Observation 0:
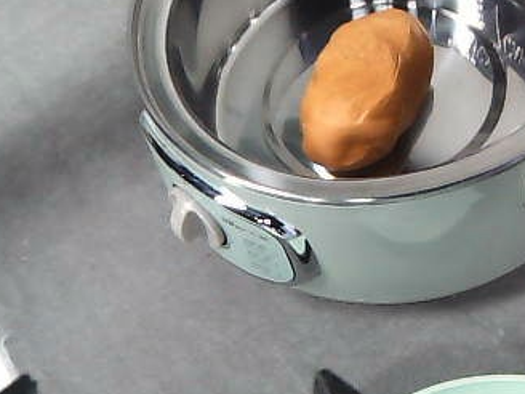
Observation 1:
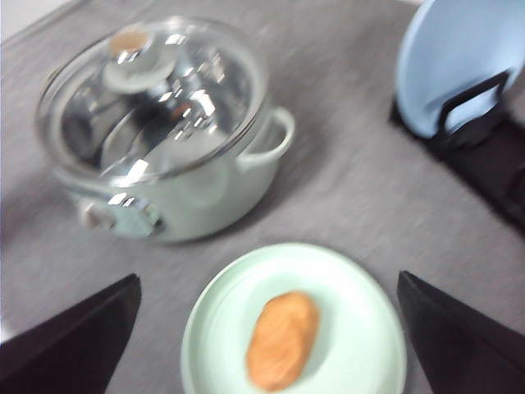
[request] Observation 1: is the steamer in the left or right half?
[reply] left
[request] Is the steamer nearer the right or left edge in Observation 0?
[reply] right
